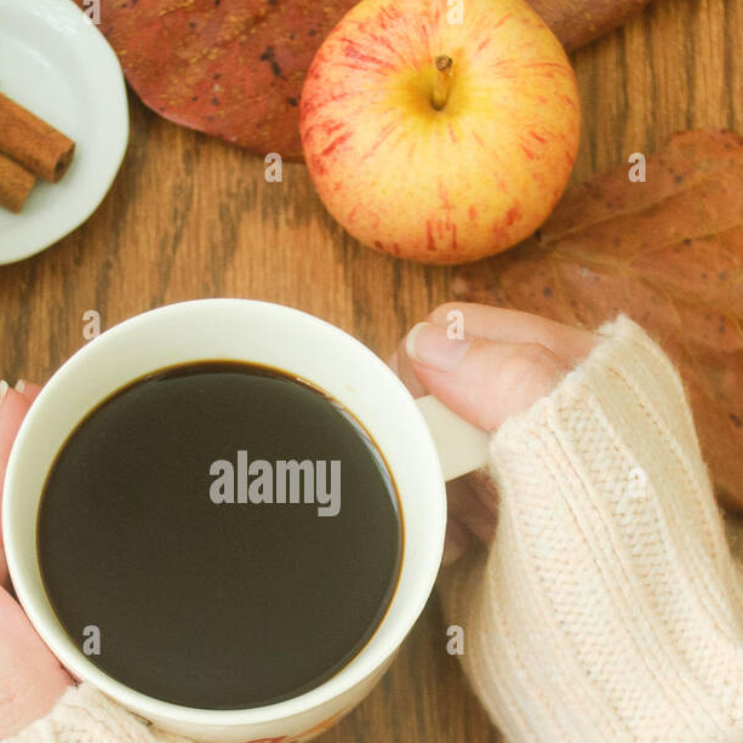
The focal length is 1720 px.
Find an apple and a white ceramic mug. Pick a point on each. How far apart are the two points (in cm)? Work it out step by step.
Apple: pixel (441, 119), depth ≈ 41.4 cm
White ceramic mug: pixel (308, 360), depth ≈ 37.1 cm
Offset across the image ≈ 7.0 cm
Depth offset = 41.4 - 37.1 = 4.3 cm
Total distance = √(offset across the image² + depth offset²) = √(7.0² + 4.3²) = 8.2 cm
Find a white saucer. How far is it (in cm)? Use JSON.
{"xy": [28, 74], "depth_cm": 45.0}
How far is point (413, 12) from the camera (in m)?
0.415
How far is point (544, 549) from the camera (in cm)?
38.8
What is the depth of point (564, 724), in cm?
40.4
